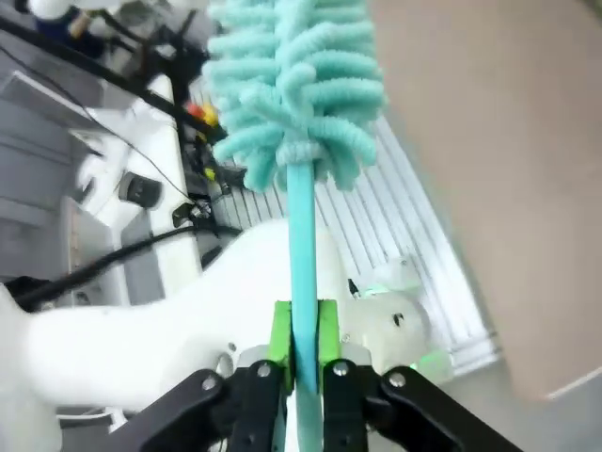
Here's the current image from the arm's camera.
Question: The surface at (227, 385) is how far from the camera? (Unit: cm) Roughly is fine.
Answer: Looks like 9 centimeters.

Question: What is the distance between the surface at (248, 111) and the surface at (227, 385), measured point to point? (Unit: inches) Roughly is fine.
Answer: Roughly 3 inches.

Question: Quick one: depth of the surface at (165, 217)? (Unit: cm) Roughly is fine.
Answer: The camera is 82 centimeters from the surface at (165, 217).

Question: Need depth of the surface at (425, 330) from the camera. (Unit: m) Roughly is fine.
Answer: Looks like 0.54 meters.

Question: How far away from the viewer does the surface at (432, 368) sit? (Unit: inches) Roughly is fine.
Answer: 21 inches or so.

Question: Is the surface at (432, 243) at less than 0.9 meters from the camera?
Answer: yes

